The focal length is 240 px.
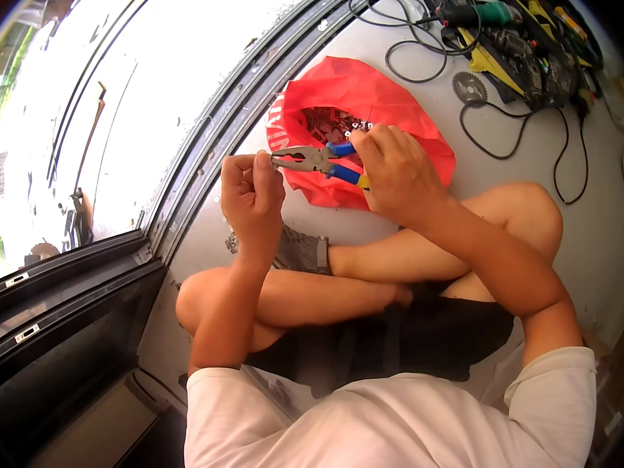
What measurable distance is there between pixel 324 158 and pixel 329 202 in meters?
0.24

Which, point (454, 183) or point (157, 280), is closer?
point (454, 183)

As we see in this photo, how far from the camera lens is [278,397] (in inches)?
26.67

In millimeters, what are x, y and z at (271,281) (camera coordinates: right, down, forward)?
(-75, 88, 436)

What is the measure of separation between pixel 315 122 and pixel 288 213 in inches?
8.85

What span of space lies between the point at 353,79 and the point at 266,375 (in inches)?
34.49

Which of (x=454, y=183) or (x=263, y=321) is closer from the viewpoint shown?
(x=263, y=321)

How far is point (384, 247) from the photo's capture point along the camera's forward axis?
0.43 m

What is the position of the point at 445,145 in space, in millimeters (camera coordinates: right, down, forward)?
(253, -169, 383)

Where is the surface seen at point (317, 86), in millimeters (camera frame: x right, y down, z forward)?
(13, -291, 407)

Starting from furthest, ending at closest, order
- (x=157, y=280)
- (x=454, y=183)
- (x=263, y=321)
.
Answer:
(x=157, y=280) > (x=454, y=183) > (x=263, y=321)

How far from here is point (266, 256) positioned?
290mm

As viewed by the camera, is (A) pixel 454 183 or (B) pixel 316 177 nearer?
(B) pixel 316 177

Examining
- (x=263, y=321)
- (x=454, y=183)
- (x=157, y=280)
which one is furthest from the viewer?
(x=157, y=280)

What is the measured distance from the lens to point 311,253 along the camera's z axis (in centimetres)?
48.5

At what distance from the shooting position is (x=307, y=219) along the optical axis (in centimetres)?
56.6

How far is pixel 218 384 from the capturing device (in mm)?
269

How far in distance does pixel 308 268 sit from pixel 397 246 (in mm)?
184

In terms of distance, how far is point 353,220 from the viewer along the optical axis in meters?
0.56

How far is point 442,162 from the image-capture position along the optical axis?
39.4cm

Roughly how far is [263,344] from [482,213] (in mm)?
423

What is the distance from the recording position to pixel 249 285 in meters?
0.29

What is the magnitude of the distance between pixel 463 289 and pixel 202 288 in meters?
0.45
